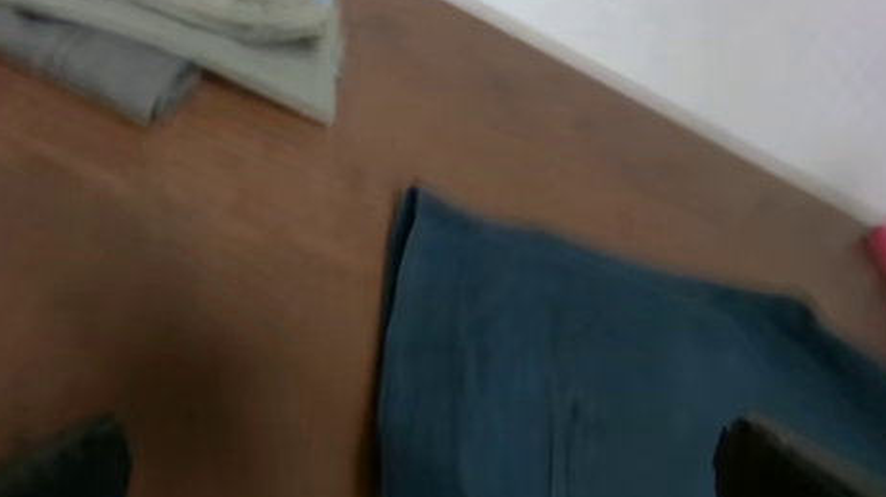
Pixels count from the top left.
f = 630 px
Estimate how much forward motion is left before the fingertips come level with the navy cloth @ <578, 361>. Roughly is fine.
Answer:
235 mm
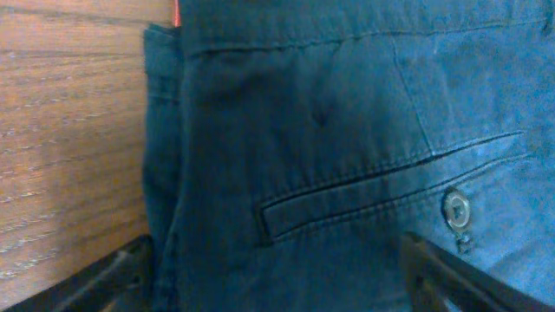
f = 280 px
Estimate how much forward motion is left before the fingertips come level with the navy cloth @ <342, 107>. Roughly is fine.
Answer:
63 mm
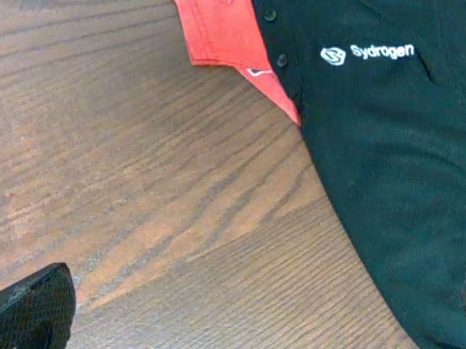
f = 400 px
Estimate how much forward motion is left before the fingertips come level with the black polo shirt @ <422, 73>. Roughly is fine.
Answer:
281 mm
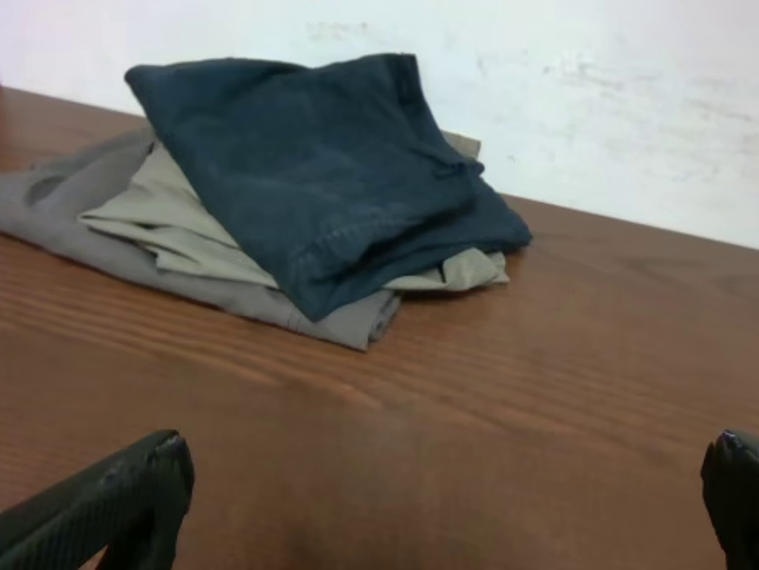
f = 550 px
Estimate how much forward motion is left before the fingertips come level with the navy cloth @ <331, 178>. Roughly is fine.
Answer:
327 mm
